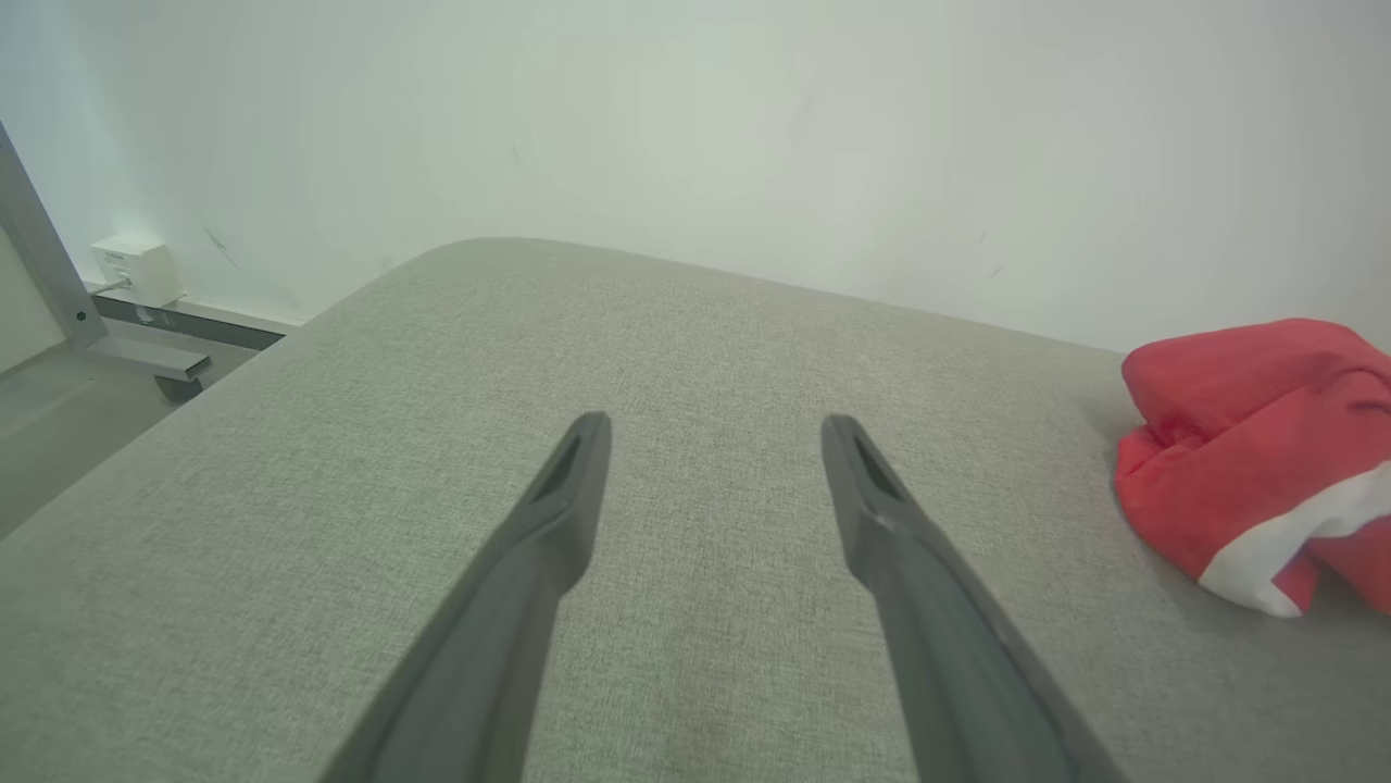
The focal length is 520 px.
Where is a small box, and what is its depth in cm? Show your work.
Position in the image: (133, 259)
Edges: (125, 237), (153, 306)
Size in pixels = √((153 − 125)² + (306 − 237)²) = 74 px
Actual size ≈ 10.5 cm
Depth = focal length × actual size ÷ size in pixels = 520 × 10.5 ÷ 74 = 73.8 cm
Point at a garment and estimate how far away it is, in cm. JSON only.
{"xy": [1253, 471], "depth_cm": 21.2}
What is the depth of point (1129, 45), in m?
0.487
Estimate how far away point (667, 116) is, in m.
0.572
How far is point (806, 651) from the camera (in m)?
0.193
